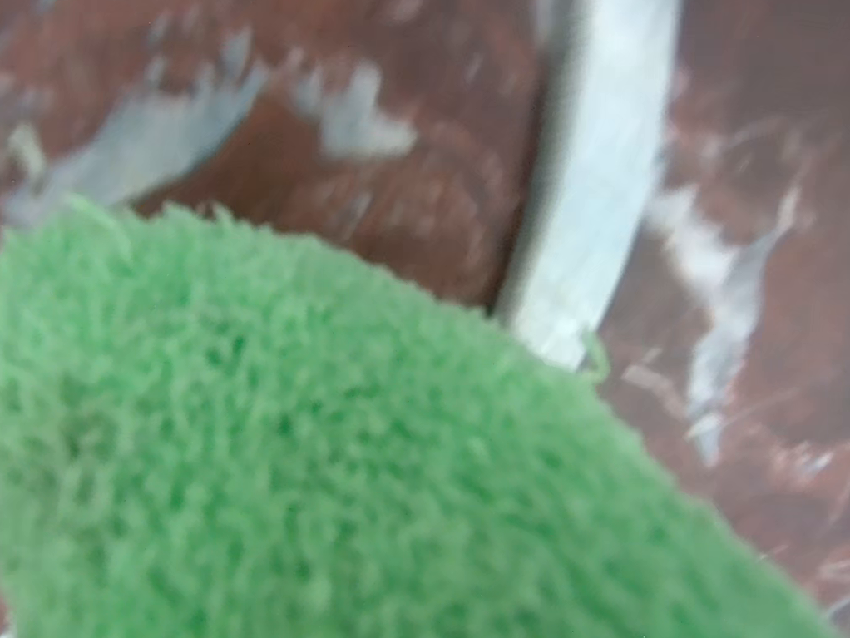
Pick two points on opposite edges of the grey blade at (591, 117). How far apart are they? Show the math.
Physical span: about 1.5 cm
Edges: (545, 109), (662, 129)
Span in the image = sqrt((662 - 545)^2 + (129 - 109)^2) = 119 px
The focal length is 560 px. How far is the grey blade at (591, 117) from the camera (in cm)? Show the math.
Distance from the camera = focal length * physical span / span in the image = 560 * 1.5 / 119 = 7.1 cm
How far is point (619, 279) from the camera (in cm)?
7.9
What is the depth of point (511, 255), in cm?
7.6
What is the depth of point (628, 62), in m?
0.065
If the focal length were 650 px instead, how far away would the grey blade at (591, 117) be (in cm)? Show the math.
Distance from the camera = focal length * physical span / span in the image = 650 * 1.5 / 119 = 8.2 cm
